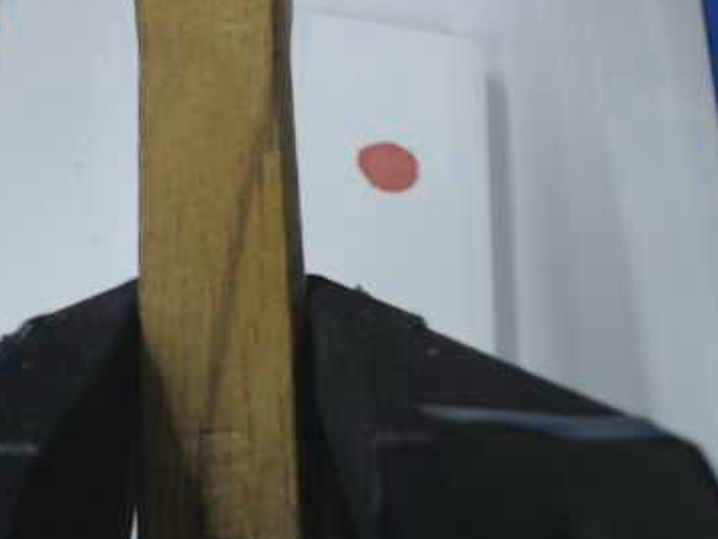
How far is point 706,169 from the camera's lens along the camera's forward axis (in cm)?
40.3

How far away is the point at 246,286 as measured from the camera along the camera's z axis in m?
0.133

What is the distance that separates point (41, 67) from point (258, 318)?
0.249 meters

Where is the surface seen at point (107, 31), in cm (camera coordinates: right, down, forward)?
(-7.2, -6.9, 37.1)

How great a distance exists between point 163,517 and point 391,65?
0.262 m

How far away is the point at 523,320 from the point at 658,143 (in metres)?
0.077

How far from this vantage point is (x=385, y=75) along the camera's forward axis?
37.4cm

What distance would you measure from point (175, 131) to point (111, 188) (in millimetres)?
219

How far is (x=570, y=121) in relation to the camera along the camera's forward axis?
0.399 m

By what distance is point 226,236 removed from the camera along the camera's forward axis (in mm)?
135

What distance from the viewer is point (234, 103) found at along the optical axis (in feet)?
0.454

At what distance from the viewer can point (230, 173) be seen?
0.136 metres

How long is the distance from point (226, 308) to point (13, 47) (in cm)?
25.2

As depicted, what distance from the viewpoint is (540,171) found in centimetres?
38.8

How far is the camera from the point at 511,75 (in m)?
0.400

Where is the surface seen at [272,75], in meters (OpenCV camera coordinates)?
(-0.009, -0.021, 0.139)

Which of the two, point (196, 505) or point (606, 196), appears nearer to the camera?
point (196, 505)

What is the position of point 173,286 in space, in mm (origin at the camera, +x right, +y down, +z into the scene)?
(-19, 2, 135)

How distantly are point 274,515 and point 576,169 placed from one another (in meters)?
0.279

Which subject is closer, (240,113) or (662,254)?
(240,113)

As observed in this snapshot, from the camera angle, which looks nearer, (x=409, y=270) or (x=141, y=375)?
(x=141, y=375)
